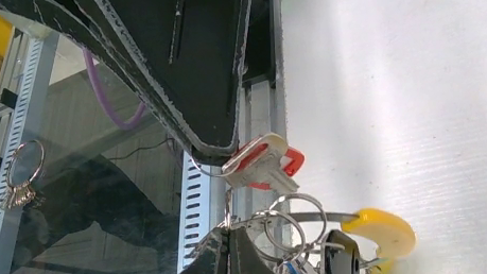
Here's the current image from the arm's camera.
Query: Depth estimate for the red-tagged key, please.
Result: ~5.5 in
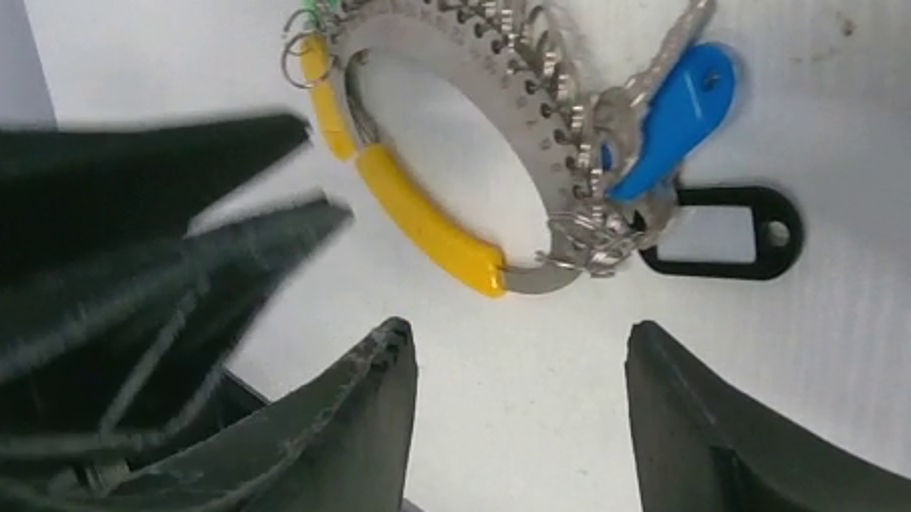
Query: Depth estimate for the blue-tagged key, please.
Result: ~7.2 in
